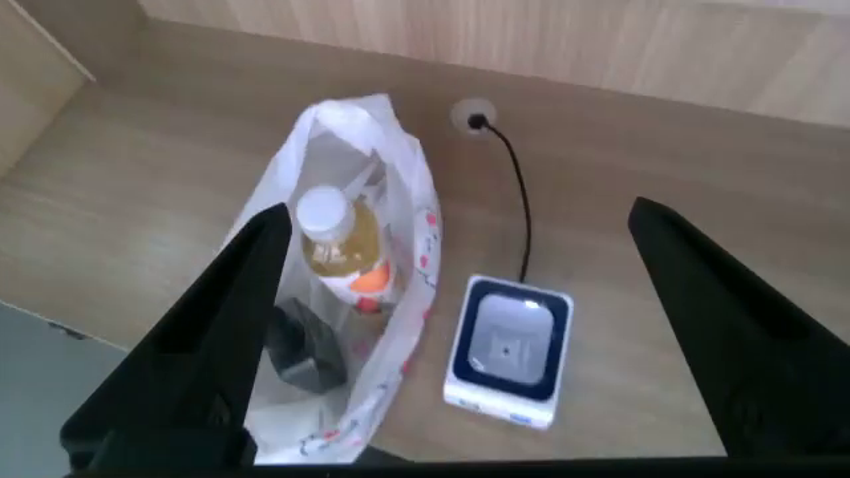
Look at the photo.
- width of the bottle at x=343, y=244: 0.06 metres
- farther from lens, the bag at x=349, y=150 or the bottle at x=343, y=244: The bag
